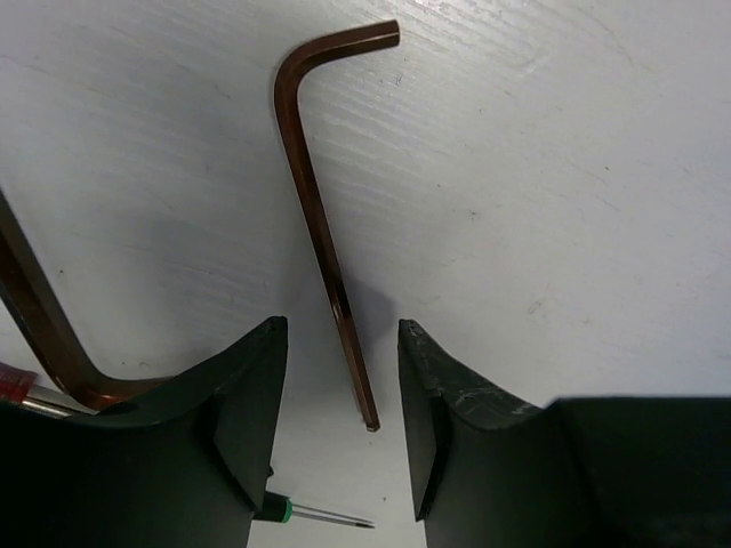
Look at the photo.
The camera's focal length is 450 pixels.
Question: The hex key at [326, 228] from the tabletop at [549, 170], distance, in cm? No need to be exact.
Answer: 7 centimetres

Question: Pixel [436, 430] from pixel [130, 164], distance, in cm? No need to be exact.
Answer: 10 centimetres

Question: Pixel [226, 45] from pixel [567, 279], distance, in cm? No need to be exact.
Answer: 13 centimetres

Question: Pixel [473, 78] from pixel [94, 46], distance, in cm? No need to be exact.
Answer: 10 centimetres

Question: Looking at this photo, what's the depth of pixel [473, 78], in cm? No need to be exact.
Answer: 12 centimetres

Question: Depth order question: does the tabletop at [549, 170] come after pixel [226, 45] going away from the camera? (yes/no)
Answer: yes

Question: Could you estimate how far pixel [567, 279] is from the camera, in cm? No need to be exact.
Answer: 16 centimetres

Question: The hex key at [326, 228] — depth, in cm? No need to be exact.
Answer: 14 centimetres

